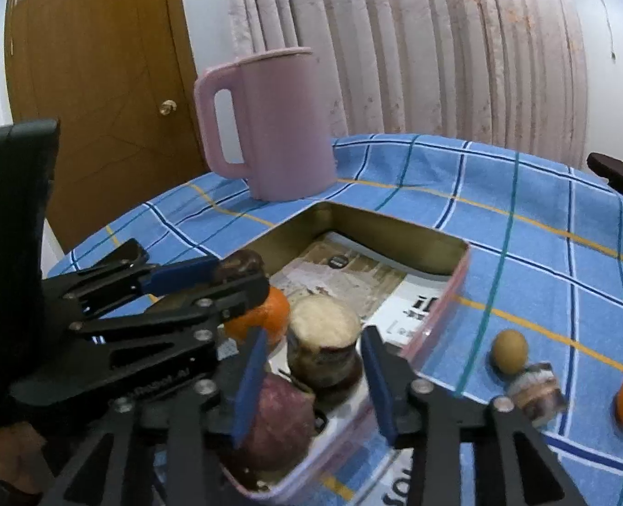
How far are the cut-topped fruit near (324,343) and the spot at (365,174) from each other, in cm? Digits only.
Answer: 34.7
camera to the spot at (503,301) distance pls
I need it in cm. Digits only.
Answer: 17.8
What's the camera's distance to the tray near (392,236), in cm? Digits only.
Answer: 22.5
closer to camera: the cut-topped fruit near (324,343) or the spot at (387,147)?
Answer: cut-topped fruit near (324,343)
Tell me whether the spot at (220,445) is closer to the camera than the spot at (178,231). Return a boolean.
Answer: true
